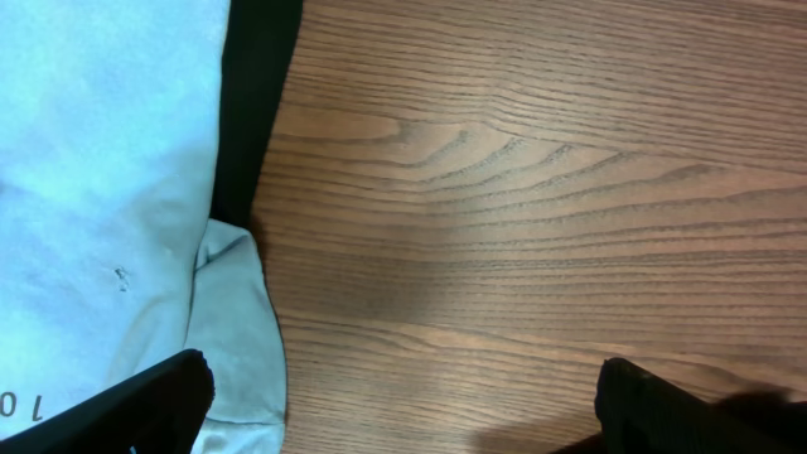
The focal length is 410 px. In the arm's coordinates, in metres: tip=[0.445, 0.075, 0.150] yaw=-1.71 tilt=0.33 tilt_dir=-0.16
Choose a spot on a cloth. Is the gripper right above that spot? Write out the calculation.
Cloth: at (133, 278)
Spot straight below the gripper: (401, 251)
Gap right in the image ≈ -0.145 m
Gap up in the image ≈ -0.010 m
Image right, in the arm's axes = (cos(yaw), sin(yaw)) = (cos(-1.71), sin(-1.71)) = (-0.139, -0.990)
Image up, in the arm's axes = (-sin(yaw), cos(yaw)) = (0.990, -0.139)
Move = gap right × image right + gap up × image up = -0.145 × (-0.139, -0.990) + (-0.010) × (0.990, -0.139) = (0.010, 0.145) m
Goal = tip + move = (0.445, 0.075) + (0.010, 0.145) = (0.455, 0.220) m
Distance to move = √(0.010² + 0.145²) = 0.145 m
Lined up (within 0.02 m)? 0.145 ≥ 0.02, so no
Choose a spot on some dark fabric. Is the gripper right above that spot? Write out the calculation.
Dark fabric: at (265, 19)
Spot straight below the gripper: (401, 251)
Gap right in the image ≈ -0.073 m
Gap up in the image ≈ 0.127 m
Image right, in the arm's axes = (cos(yaw), sin(yaw)) = (cos(-1.71), sin(-1.71)) = (-0.139, -0.990)
Image up, in the arm's axes = (-sin(yaw), cos(yaw)) = (0.990, -0.139)
Move = gap right × image right + gap up × image up = -0.073 × (-0.139, -0.990) + 0.127 × (0.990, -0.139) = (0.136, 0.055) m
Goal = tip + move = (0.445, 0.075) + (0.136, 0.055) = (0.581, 0.130) m
Distance to move = √(0.136² + 0.055²) = 0.147 m
Lined up (within 0.02 m)? 0.147 ≥ 0.02, so no
